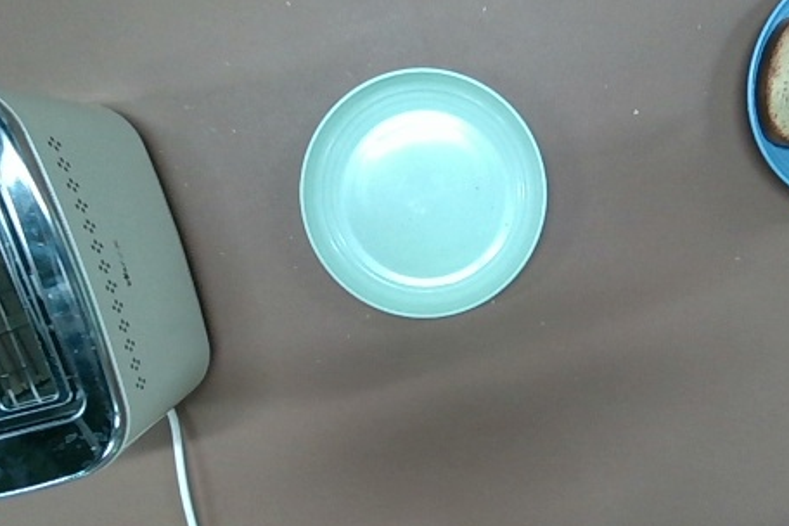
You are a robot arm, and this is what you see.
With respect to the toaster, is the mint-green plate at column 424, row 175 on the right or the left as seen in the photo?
Right.
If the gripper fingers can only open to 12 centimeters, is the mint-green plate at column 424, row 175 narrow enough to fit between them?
No.
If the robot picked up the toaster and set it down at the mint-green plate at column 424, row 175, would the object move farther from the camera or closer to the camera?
Farther.
